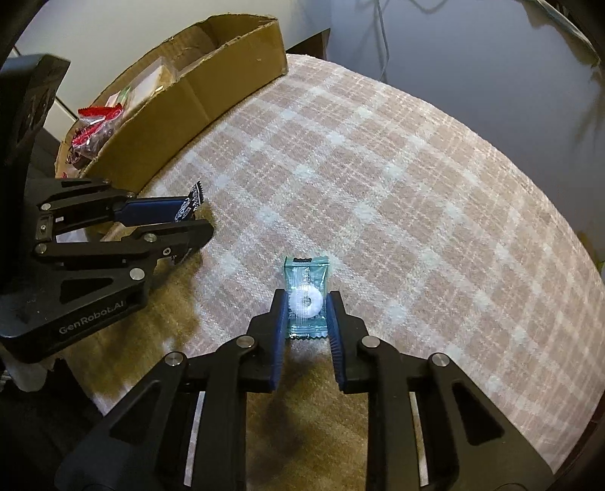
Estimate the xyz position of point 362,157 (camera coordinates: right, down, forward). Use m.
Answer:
(0.040, -0.056, 0.150)

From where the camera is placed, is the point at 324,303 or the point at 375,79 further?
the point at 375,79

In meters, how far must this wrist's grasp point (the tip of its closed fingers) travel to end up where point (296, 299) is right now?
0.01

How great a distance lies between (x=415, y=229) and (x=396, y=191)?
2.8 centimetres

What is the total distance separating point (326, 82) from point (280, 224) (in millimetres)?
144

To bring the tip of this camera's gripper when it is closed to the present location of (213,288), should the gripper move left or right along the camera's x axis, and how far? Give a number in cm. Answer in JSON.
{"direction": "left", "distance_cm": 5.8}

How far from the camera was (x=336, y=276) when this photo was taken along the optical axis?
0.13 m

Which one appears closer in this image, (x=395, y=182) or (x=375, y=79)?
(x=395, y=182)

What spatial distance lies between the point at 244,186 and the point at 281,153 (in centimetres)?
3.6

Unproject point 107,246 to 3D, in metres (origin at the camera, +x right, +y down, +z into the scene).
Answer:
(-0.088, 0.003, 0.077)

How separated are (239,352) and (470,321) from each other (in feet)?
0.43

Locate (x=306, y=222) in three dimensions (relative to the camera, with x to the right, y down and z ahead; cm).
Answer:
(0.2, -1.0, 14.1)

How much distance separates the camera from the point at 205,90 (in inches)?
5.75

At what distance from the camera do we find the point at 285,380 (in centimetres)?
11.4

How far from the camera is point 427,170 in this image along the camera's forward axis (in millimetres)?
142

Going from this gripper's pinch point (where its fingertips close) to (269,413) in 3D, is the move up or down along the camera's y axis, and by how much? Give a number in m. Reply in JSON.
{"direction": "down", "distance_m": 0.065}

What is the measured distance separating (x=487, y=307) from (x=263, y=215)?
15.9 centimetres

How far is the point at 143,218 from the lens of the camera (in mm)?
124

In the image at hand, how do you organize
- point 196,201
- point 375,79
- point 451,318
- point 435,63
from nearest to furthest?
point 451,318
point 196,201
point 435,63
point 375,79

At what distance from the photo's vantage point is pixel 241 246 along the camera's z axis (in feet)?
0.47

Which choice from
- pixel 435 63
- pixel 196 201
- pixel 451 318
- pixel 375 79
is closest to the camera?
pixel 451 318

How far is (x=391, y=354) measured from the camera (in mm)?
69

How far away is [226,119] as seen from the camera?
18.0 cm

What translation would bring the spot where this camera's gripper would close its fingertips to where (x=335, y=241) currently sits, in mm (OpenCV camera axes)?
(17, -35, 6)

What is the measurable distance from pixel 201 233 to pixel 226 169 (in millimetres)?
55

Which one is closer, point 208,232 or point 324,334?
point 324,334

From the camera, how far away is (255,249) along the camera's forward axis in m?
0.14
